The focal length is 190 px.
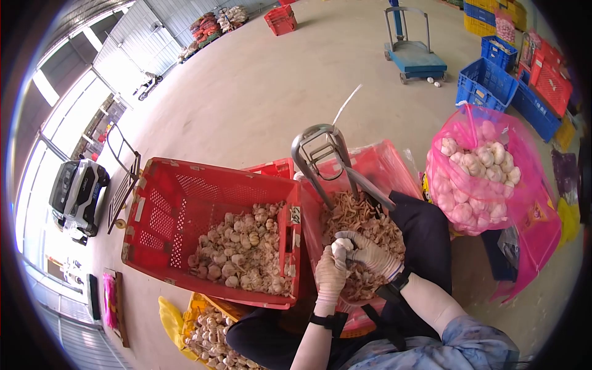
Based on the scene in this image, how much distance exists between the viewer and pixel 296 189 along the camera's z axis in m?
0.69

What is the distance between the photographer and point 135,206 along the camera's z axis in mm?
487

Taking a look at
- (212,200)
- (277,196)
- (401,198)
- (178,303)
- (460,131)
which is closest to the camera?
(460,131)

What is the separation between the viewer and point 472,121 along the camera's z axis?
32.4 cm

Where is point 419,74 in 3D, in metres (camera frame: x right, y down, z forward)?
(0.992, -0.918, 1.224)

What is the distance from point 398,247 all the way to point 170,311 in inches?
66.15

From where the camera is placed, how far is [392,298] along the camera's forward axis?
0.38 m

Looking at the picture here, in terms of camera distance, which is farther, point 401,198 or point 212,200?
point 212,200

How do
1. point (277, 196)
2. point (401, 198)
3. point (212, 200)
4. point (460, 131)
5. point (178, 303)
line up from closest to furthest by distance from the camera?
point (460, 131) → point (401, 198) → point (277, 196) → point (212, 200) → point (178, 303)

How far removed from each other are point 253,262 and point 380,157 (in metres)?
0.66

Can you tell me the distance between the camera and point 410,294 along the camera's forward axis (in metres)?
0.35

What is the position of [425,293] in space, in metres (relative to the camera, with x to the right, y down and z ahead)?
(0.285, 0.262, 0.319)

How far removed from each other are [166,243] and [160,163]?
1.320ft

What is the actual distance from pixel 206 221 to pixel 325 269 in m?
0.69

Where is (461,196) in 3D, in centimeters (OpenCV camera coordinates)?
(36.9, 3.6, 33.3)

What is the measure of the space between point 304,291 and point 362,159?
2.304 feet

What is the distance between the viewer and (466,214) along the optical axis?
0.31m

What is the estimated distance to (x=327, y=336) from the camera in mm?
327

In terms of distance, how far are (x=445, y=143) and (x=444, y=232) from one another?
229mm

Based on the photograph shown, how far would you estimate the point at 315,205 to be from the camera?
30.00 inches

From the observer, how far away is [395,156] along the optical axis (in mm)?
679

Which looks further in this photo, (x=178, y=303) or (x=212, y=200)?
(x=178, y=303)

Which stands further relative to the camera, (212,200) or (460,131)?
(212,200)
